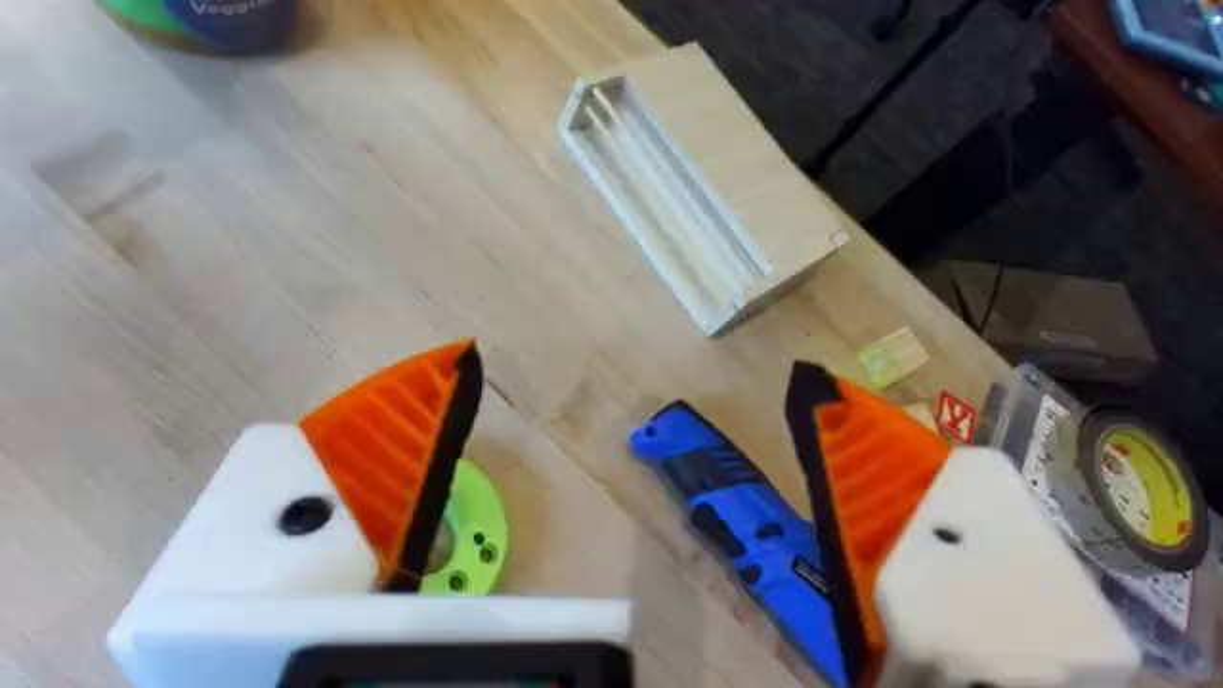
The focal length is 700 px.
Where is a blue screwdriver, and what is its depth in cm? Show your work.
Position in the image: (751, 532)
Edges: (732, 567), (795, 514)
Size in pixels = √((795 - 732)² + (567 - 514)²) = 82 px
Real size ≈ 4.5 cm
Distance = focal length · real size / size in pixels = 700 · 4.5 / 82 = 38.4 cm
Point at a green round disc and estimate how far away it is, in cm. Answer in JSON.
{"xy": [465, 547], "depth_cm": 34.6}
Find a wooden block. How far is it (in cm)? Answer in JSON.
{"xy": [698, 176], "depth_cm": 45.6}
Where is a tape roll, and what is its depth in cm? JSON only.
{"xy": [1132, 476], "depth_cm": 49.7}
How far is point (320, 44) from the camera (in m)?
0.456
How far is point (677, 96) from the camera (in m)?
0.477
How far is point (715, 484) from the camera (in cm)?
38.6
